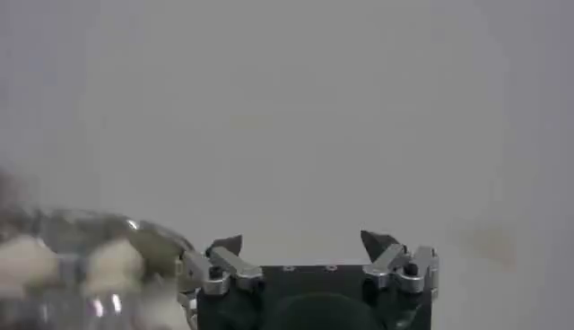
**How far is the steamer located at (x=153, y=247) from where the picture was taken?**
466 millimeters or so.

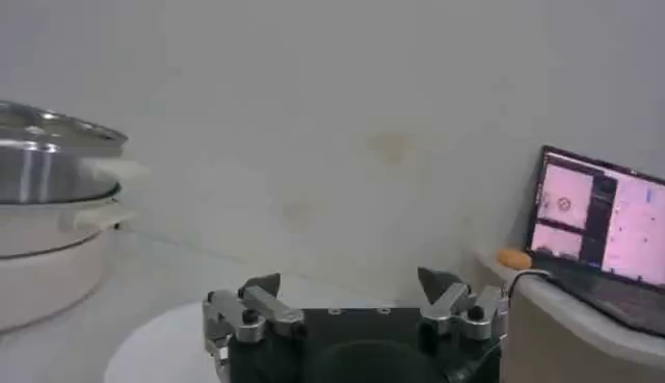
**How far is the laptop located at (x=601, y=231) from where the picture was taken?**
699 millimeters or so.

